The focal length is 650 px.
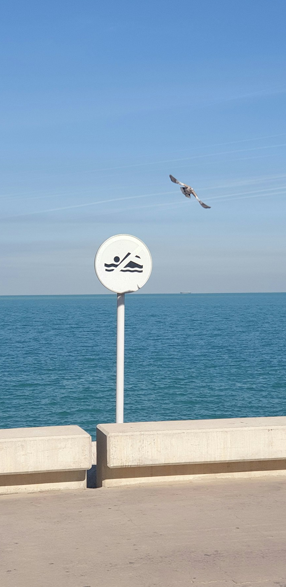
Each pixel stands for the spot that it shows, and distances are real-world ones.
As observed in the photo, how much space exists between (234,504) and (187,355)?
51.6m

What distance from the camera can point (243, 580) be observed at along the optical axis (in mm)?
4607

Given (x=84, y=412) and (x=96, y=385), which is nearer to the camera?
(x=84, y=412)

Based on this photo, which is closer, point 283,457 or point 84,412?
point 283,457

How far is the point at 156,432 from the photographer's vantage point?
21.8 ft

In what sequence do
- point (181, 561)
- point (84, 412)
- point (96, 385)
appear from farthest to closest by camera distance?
point (96, 385) > point (84, 412) > point (181, 561)

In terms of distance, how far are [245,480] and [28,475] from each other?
7.70 ft

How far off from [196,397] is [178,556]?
31086mm

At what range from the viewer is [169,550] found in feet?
16.9

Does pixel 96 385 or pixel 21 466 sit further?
pixel 96 385

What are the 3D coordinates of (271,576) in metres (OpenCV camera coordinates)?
(0.93, 2.06, 4.68)

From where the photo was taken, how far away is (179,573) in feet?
15.5

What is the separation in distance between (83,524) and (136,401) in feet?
94.5

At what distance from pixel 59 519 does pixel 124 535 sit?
2.32 ft

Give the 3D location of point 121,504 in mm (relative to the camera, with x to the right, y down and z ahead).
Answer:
(-213, 2052, 6285)

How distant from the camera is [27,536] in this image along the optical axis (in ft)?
18.0

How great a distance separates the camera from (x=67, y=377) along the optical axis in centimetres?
4391

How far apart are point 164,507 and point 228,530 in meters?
0.79

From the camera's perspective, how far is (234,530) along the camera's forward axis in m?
5.60

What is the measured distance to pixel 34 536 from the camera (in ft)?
17.9

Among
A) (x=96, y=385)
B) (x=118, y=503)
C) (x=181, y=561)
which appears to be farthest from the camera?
(x=96, y=385)

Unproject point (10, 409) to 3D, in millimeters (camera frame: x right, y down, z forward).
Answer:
(-6562, 5761, 32164)

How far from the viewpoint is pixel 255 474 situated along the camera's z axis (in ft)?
23.6
